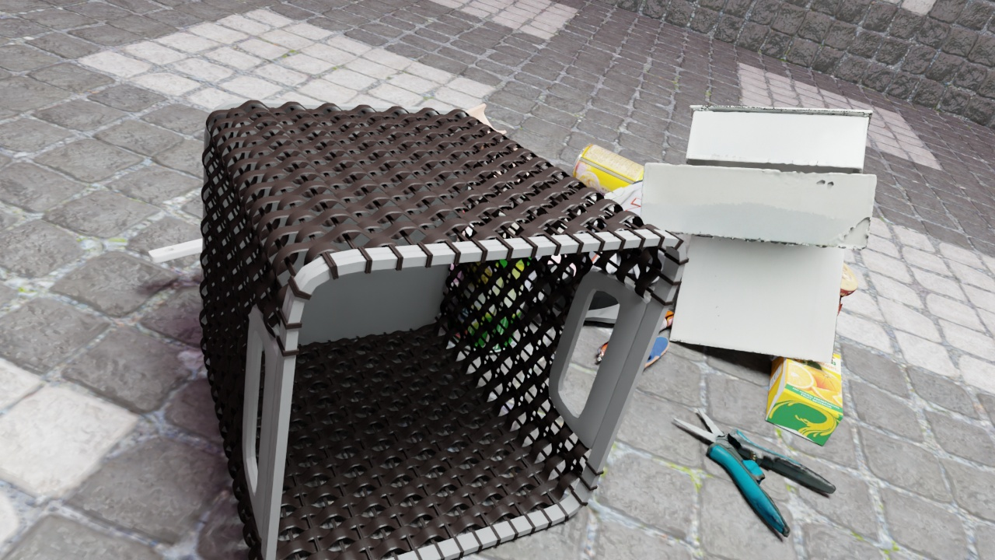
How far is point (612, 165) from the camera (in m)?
1.01
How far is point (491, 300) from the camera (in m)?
0.64
